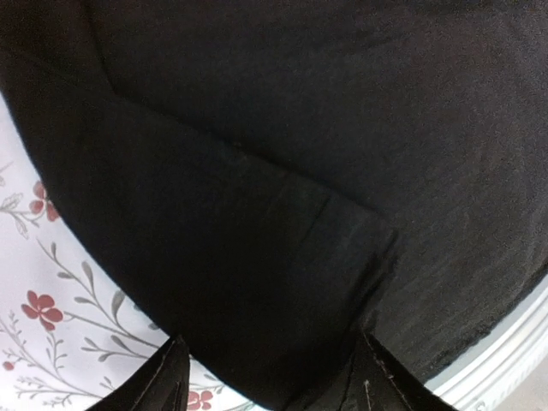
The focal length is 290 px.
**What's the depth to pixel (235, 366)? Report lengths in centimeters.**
Roughly 10 cm.

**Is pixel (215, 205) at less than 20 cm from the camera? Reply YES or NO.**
YES.

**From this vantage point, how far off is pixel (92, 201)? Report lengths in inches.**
Roughly 3 in.

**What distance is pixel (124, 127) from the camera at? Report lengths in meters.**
Roughly 0.08 m.

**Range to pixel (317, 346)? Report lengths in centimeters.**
Roughly 11 cm.

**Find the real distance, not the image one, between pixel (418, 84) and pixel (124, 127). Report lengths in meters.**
Roughly 0.11 m.

